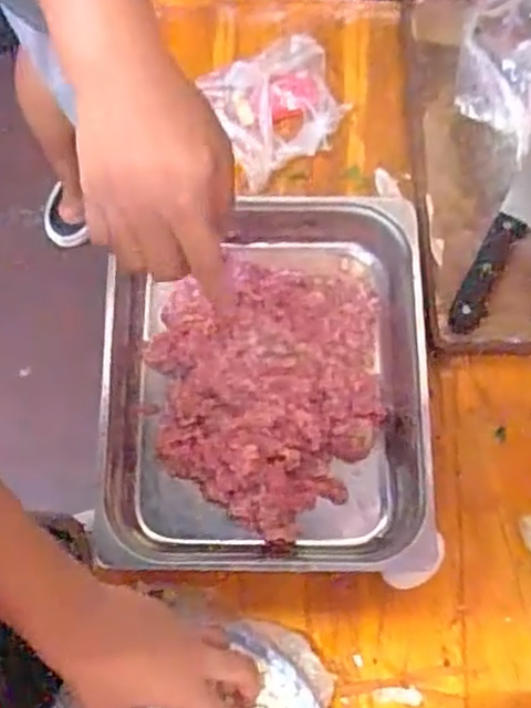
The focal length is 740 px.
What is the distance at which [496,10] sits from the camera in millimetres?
733

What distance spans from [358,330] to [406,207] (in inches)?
4.31

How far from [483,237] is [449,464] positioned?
20.4cm

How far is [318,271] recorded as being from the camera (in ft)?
2.23

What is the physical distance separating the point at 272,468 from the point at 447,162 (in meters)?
0.32

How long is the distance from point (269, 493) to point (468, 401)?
193 millimetres

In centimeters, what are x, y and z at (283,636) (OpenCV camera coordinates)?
(1.5, 22.3, 56.0)

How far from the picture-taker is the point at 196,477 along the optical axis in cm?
59.5

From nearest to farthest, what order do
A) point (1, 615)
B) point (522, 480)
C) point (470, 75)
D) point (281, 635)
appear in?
1. point (1, 615)
2. point (281, 635)
3. point (522, 480)
4. point (470, 75)

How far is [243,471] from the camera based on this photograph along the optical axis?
1.909 feet

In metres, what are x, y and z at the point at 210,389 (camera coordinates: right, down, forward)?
(-0.045, 0.031, 0.613)

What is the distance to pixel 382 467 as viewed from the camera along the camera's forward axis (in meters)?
0.61

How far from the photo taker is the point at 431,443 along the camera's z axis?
62.2 cm

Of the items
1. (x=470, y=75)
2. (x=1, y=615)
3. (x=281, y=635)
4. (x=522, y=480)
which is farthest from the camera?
(x=470, y=75)

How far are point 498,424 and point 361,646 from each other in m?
0.22

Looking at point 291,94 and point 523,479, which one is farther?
point 291,94

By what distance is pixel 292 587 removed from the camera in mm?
584

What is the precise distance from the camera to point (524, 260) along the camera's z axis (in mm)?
674

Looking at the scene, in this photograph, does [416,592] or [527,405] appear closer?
[416,592]

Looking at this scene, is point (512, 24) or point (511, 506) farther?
point (512, 24)

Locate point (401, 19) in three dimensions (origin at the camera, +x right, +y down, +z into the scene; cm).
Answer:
(12.7, -31.1, 76.1)

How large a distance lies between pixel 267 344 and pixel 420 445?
0.15 m

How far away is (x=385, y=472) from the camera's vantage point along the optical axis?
24.14 inches
